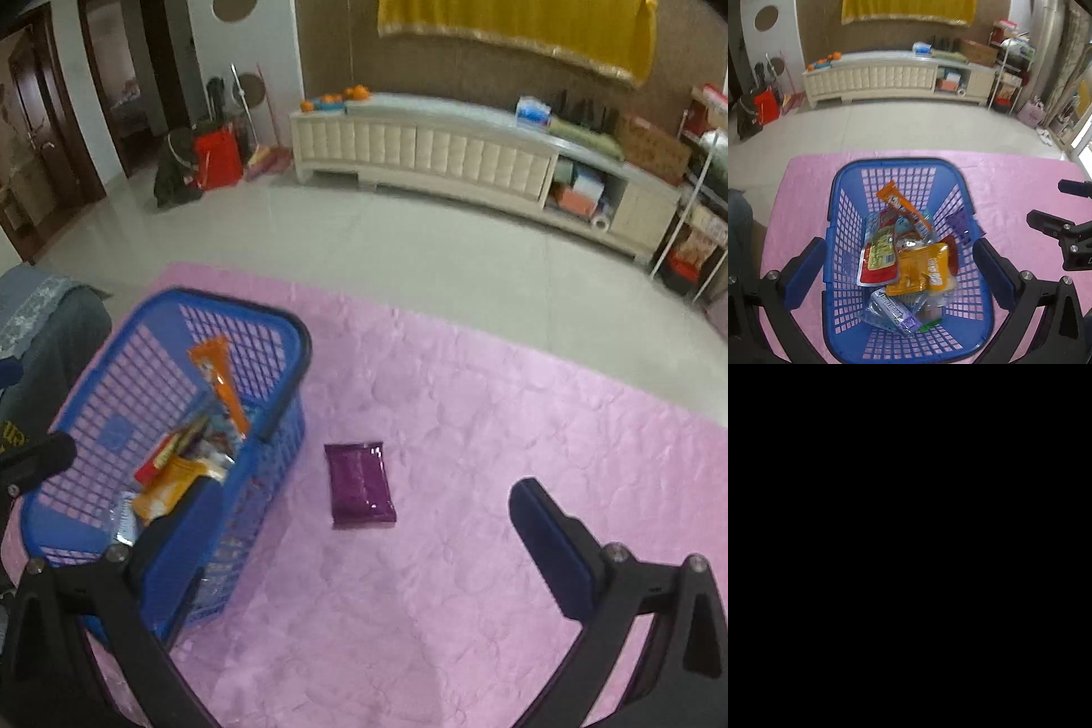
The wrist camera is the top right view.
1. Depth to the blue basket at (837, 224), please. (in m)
The depth is 0.185 m.
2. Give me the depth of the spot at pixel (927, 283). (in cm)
That's 17.1 cm.
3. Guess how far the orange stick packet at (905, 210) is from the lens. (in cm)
24.7 cm.
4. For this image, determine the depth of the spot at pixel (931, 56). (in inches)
Close to 44.3 in.
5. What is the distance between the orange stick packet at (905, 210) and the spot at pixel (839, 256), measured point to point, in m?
About 0.113 m.
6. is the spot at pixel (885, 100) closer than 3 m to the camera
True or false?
True.
